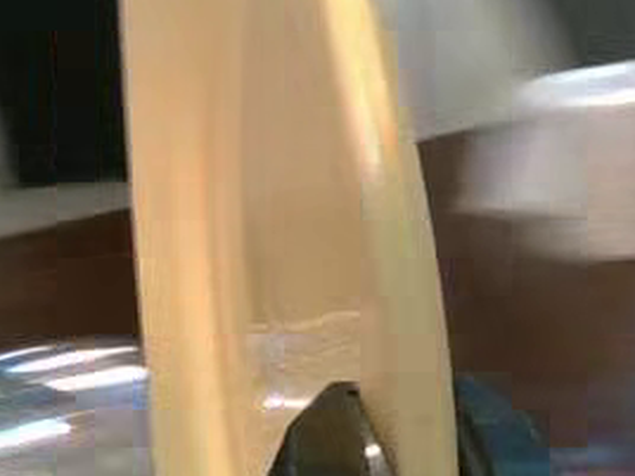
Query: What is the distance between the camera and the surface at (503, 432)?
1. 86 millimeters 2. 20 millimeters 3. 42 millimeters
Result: 1
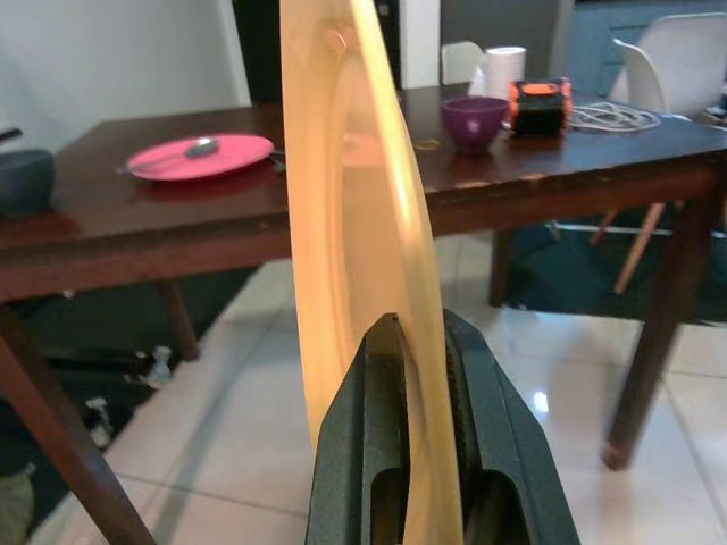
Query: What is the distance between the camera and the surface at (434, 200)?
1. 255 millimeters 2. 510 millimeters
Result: 2
